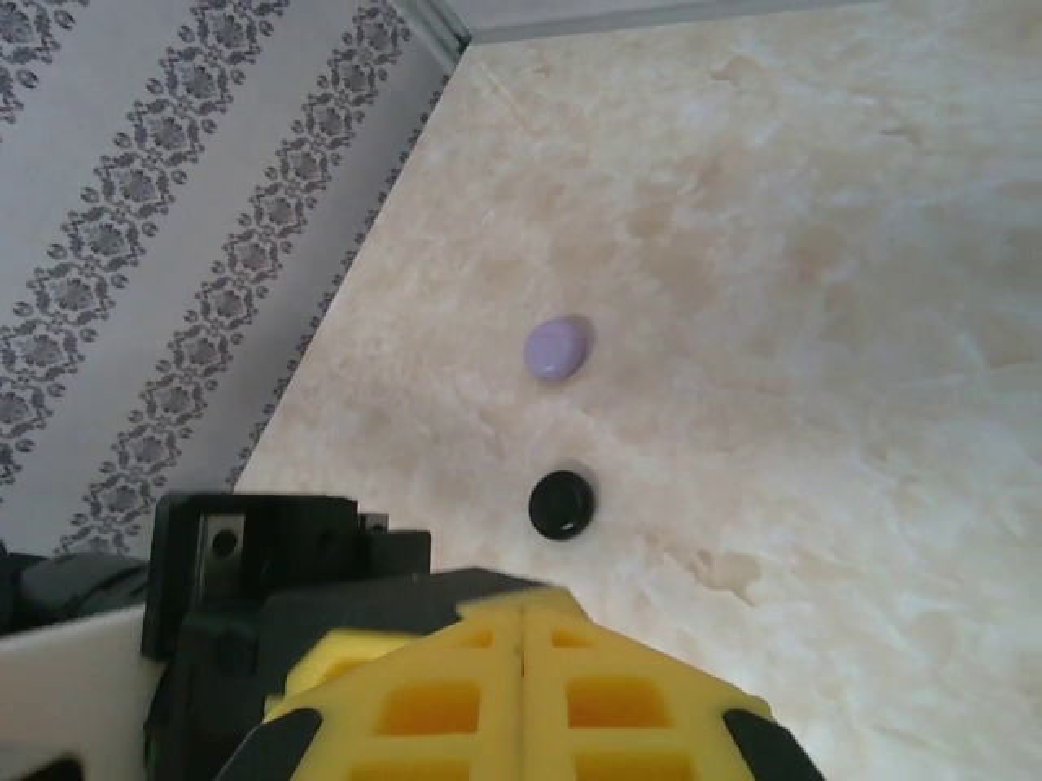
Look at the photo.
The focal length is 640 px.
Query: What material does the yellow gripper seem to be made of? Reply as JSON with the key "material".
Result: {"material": "plastic"}
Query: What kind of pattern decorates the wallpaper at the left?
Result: Ornate floral stripes
Query: Quick one: is the item at pixel (557, 349) under 10 cm wide? (Y/N)
Result: Y
Query: Do you know how wide the item at pixel (560, 505) is, in cm?
Result: 4.9
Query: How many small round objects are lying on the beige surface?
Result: Two round objects
Query: Give the depth of the item at pixel (560, 505) relative to the camera. In cm, please.
Result: 44.3
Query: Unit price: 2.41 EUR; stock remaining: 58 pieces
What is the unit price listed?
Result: 2.41 EUR
